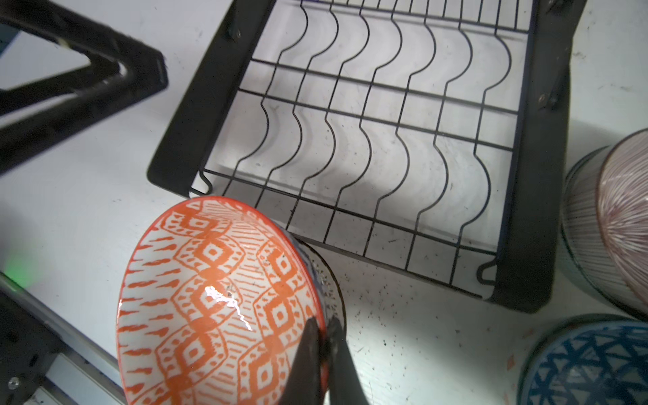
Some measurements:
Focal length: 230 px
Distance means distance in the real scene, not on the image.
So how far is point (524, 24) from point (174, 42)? 0.409 meters
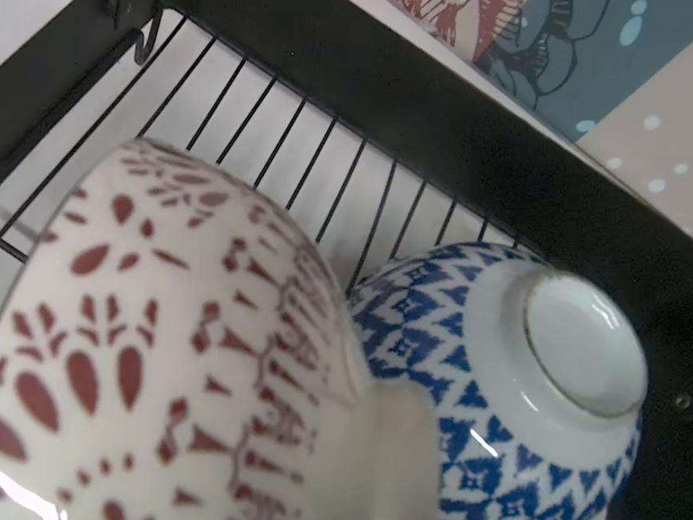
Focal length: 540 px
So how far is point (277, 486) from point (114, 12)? 0.200 meters
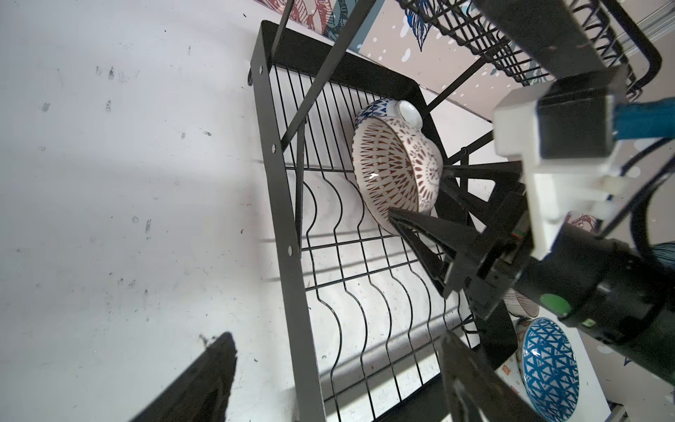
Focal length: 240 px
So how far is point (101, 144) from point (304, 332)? 0.234 meters
